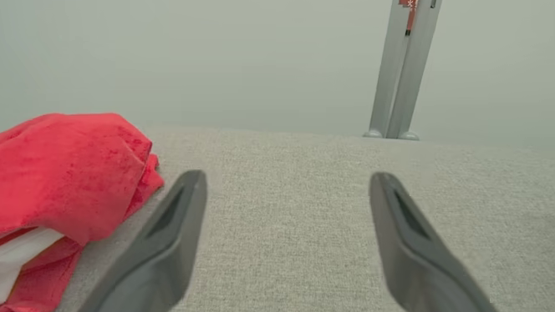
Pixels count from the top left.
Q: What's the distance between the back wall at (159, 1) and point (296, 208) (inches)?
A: approximately 19.7 in
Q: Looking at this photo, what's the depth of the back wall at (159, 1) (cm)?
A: approximately 66.7 cm
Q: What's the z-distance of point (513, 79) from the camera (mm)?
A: approximately 721 mm
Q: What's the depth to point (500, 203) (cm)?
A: approximately 34.2 cm
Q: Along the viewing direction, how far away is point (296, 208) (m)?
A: approximately 0.321 m
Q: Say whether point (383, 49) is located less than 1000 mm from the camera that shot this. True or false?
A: true
